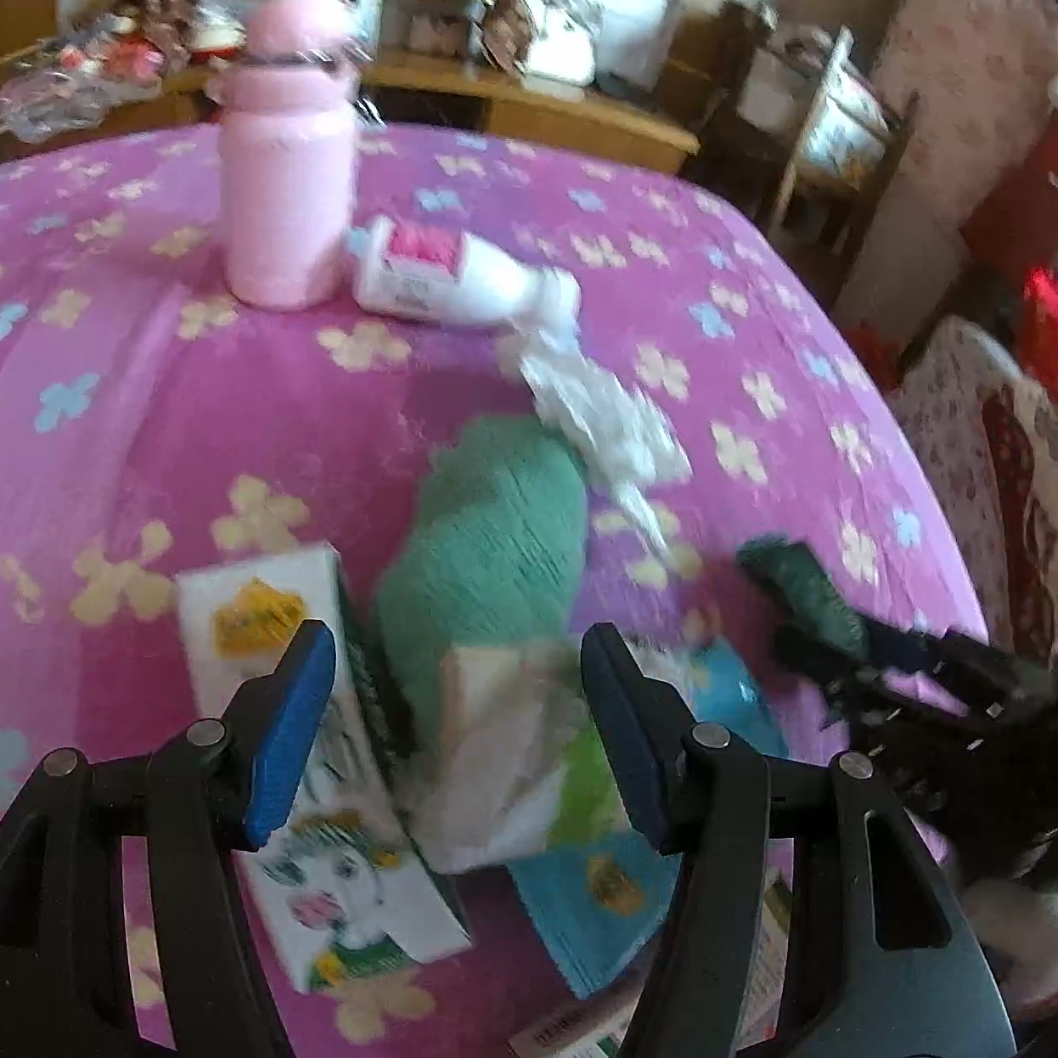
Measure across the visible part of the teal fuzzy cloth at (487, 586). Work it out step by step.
Real size ≈ 5.3 cm
Opposite edges: (401, 550), (569, 620)
Size in pixels = √((569 − 401)² + (620 − 550)²) = 182 px
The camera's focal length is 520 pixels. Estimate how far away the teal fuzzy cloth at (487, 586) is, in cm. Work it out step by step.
Depth = focal length × real size ÷ size in pixels = 520 × 5.3 ÷ 182 = 15.1 cm
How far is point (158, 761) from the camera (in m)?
0.066
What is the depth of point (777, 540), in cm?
19.4
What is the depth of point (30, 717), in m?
0.126
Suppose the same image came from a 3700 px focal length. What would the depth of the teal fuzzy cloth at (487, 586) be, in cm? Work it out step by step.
Depth = focal length × real size ÷ size in pixels = 3700 × 5.3 ÷ 182 = 107.7 cm
